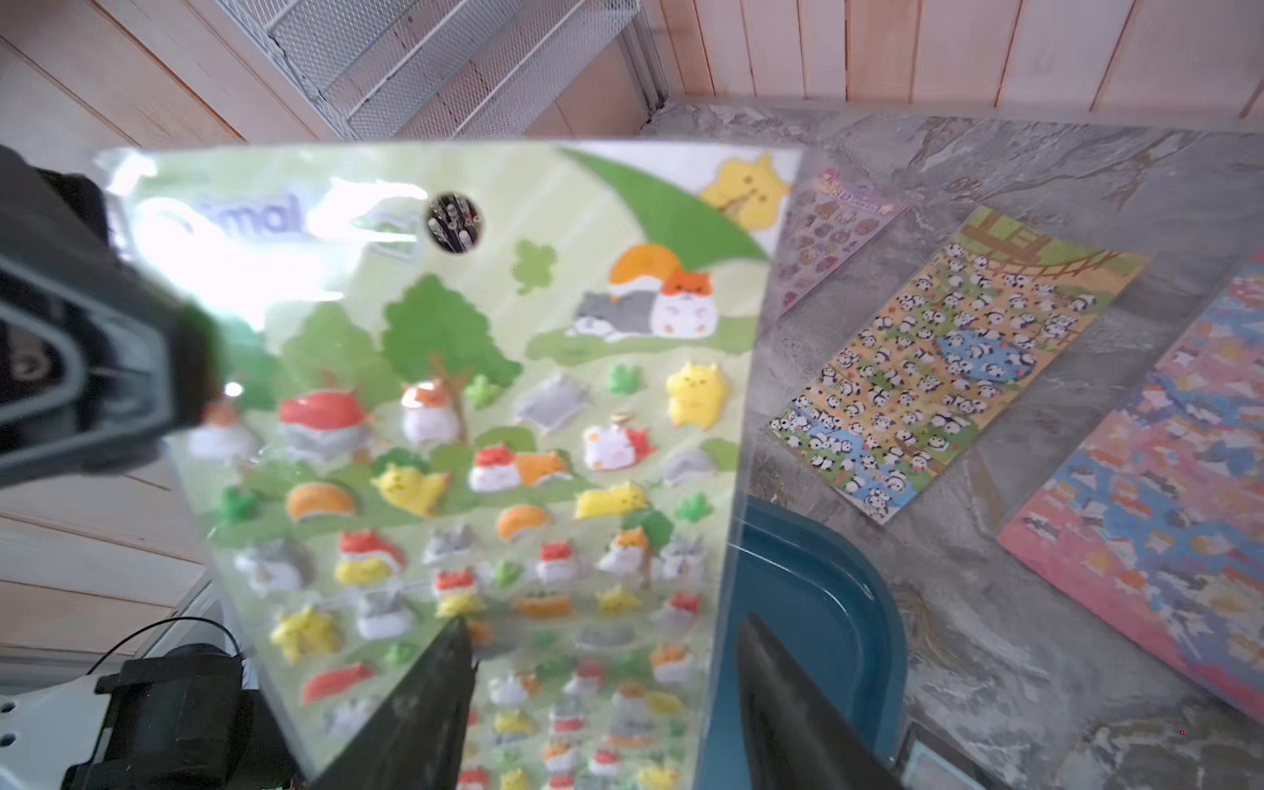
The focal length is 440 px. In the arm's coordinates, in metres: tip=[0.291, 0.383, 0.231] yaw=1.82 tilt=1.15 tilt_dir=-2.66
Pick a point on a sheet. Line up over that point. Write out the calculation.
Sheet: at (492, 411)
Spot straight below the gripper: (609, 641)
Offset right in the picture ≈ 0.004 m
Offset up in the picture ≈ 0.024 m
Picture right, in the arm's axes = (cos(yaw), sin(yaw)) = (cos(1.82), sin(1.82)) = (-0.247, 0.969)
Picture up, in the arm's axes = (-sin(yaw), cos(yaw)) = (-0.969, -0.247)
Move = offset right × picture right + offset up × picture up = 0.004 × (-0.247, 0.969) + 0.024 × (-0.969, -0.247) = (-0.024, -0.002) m
Target = tip + move = (0.291, 0.383) + (-0.024, -0.002) = (0.267, 0.381) m
Length of the move = √((-0.024)² + (-0.002)²) = 0.024 m
Lined up to begin with (within 0.02 m)? 0.024 ≥ 0.02, so no
